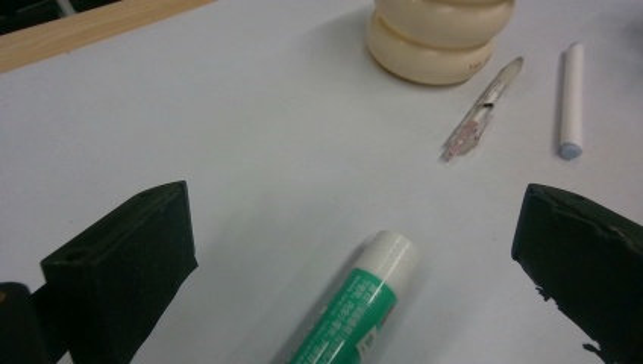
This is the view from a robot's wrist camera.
lens-to-spot at pixel 85,190 distance: 188 millimeters
line length the green glue stick near 357,308 to the spot at pixel 85,190: 167 millimeters
viewer distance to the green glue stick near 357,308: 133 millimeters
camera depth of the spot at pixel 202,134: 219 millimeters
closer to camera (the spot at pixel 560,31 vs the spot at pixel 337,153): the spot at pixel 337,153
